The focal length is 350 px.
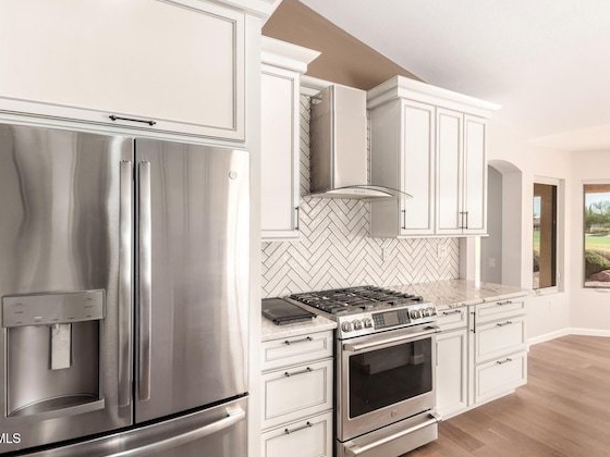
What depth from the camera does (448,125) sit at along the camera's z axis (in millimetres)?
3100

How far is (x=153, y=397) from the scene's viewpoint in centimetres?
139

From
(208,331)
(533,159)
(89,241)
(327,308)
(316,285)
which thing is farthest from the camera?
(533,159)

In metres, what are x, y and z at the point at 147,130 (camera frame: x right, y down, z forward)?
(-0.69, -0.43, 1.48)

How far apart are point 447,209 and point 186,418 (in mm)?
2620

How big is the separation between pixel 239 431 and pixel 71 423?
2.31 feet

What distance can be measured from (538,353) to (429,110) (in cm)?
341

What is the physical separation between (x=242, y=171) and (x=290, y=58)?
112 cm

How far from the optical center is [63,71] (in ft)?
4.30

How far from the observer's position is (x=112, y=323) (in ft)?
4.32

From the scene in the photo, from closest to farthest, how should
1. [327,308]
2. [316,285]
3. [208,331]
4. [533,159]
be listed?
[208,331] → [327,308] → [316,285] → [533,159]

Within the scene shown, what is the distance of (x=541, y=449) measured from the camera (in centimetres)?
247

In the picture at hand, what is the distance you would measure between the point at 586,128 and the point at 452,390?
3.50m

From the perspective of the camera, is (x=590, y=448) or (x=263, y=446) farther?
(x=590, y=448)

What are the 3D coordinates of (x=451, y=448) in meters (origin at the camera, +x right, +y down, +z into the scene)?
(1.02, 1.54, 2.47)

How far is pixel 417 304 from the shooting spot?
2.47 metres

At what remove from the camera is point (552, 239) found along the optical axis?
5.11 metres

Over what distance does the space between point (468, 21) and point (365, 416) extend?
114 inches

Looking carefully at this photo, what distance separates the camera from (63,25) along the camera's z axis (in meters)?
1.31

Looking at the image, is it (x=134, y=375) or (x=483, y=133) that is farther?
(x=483, y=133)

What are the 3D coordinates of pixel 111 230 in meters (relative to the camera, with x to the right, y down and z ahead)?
(-0.76, 0.01, 1.32)

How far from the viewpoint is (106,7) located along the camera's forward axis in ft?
4.55

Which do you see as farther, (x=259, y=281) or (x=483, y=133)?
(x=483, y=133)
